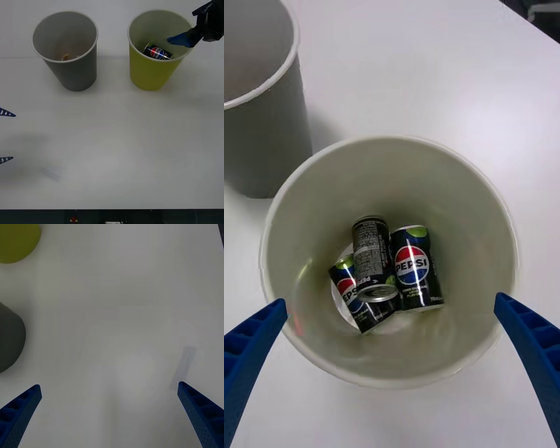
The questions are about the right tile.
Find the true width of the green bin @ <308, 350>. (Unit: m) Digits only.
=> 0.204
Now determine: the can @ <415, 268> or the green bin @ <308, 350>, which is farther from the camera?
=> can
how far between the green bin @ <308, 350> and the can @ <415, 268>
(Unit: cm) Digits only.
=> 17.6
